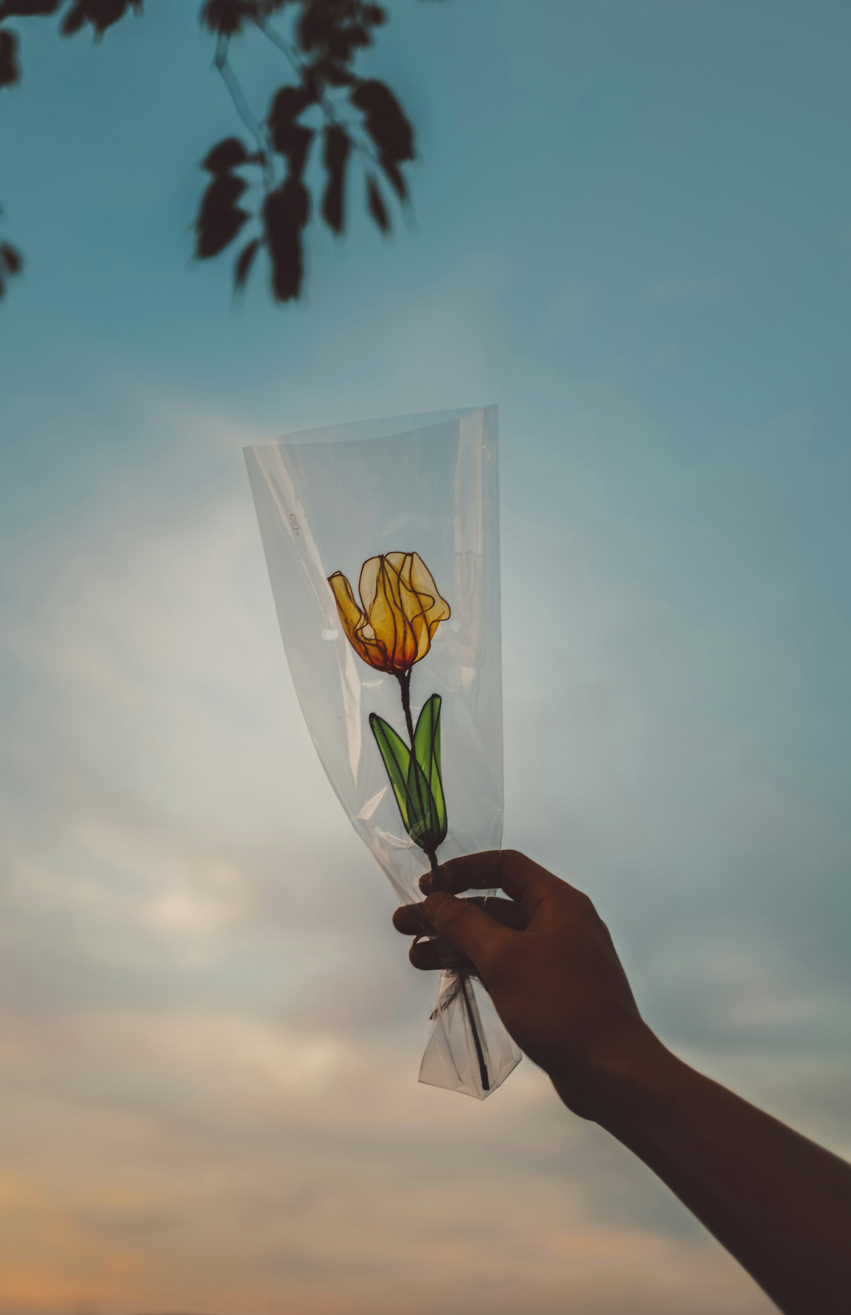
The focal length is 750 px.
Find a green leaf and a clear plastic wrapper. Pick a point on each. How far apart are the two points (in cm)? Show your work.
Green leaf: pixel (432, 759), depth ≈ 35.6 cm
Clear plastic wrapper: pixel (403, 659), depth ≈ 36.4 cm
Offset across the image ≈ 5.0 cm
Depth offset = 36.4 − 35.6 = 0.8 cm
Distance = √(offset across the image² + depth offset²) = √(5.0² + 0.8²) = 5.1 cm
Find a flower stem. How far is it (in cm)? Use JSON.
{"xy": [440, 884], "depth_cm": 34.3}
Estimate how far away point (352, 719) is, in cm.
36.6
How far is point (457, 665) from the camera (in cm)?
36.6
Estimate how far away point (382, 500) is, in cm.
37.3
